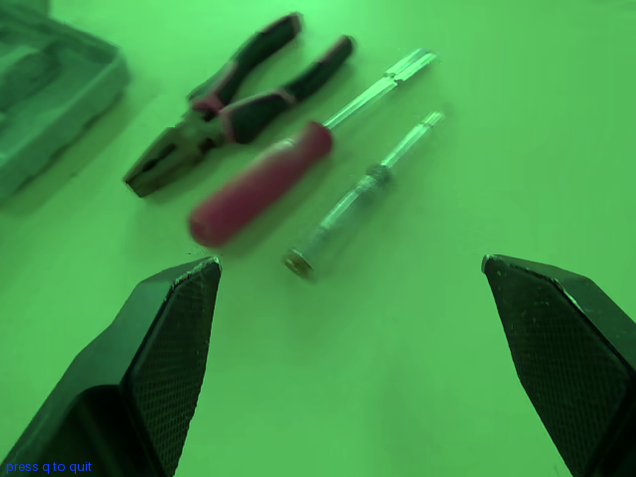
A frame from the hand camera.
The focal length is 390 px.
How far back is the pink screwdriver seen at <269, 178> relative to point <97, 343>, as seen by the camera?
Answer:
The gap is 4.9 inches.
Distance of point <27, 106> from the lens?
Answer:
9.4 inches or so.
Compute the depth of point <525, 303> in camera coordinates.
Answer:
Point <525, 303> sits about 3.2 inches away.
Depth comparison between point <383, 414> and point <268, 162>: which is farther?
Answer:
The farther one is point <268, 162>.
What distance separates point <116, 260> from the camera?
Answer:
Estimated at 7.4 inches.
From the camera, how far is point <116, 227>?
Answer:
Roughly 7.8 inches.
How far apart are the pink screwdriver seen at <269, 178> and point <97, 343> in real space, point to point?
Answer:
approx 5.2 inches
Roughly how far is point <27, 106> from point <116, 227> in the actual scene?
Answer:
It's about 4.6 inches.
